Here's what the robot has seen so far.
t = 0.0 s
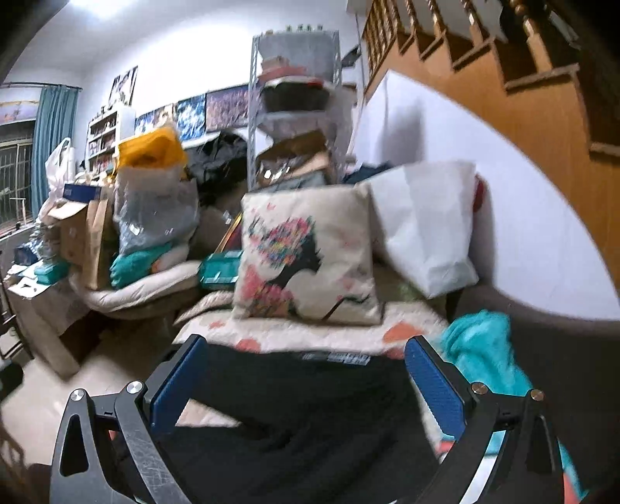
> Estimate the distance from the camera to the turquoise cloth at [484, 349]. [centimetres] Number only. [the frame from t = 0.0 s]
29.1
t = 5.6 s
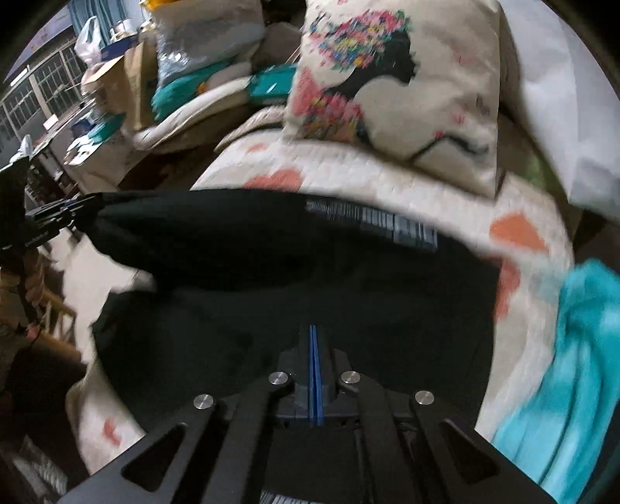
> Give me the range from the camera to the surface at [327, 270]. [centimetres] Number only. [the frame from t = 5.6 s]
24.1
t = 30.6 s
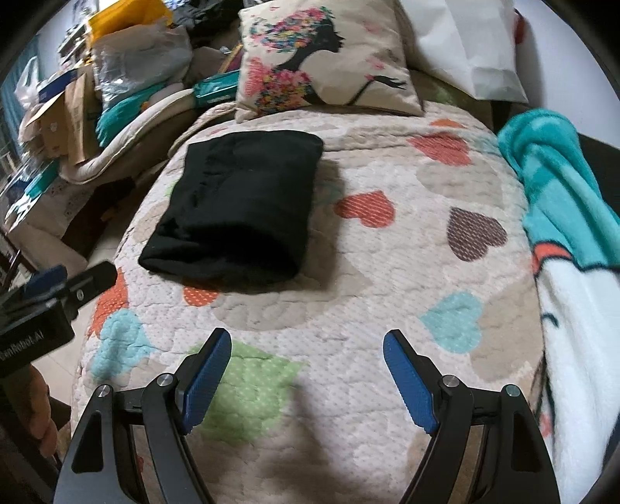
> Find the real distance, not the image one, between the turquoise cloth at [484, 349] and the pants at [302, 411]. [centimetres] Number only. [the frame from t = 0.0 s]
31.2
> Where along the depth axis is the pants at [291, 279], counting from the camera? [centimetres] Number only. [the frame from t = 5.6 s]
24.6
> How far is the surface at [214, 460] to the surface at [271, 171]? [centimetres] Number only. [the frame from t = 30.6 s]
23.4
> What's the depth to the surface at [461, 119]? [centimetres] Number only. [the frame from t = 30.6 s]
34.2
